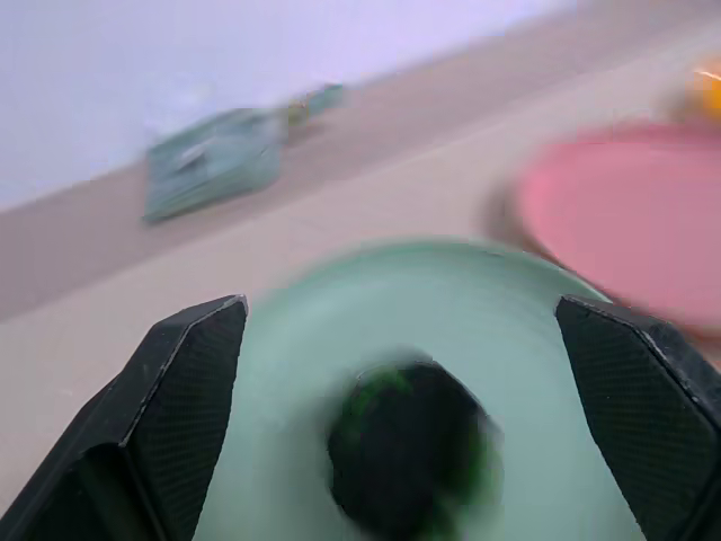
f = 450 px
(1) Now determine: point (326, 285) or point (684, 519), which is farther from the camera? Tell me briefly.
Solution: Comparing point (684, 519) and point (326, 285), the more distant object is point (326, 285).
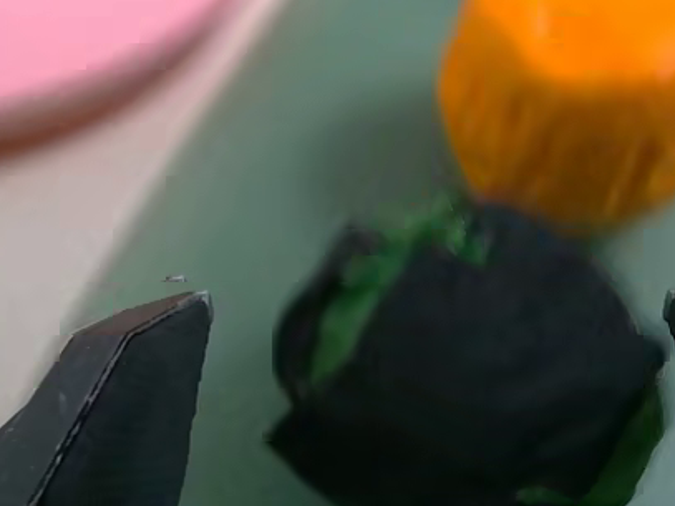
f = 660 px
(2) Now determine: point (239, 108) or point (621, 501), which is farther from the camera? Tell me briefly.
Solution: Comparing point (621, 501) and point (239, 108), the more distant object is point (239, 108).
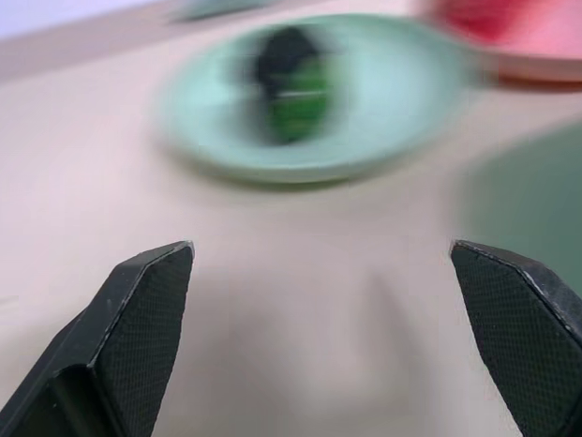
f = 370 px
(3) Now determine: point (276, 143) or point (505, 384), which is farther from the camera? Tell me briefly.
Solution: Comparing point (505, 384) and point (276, 143), the more distant object is point (276, 143).
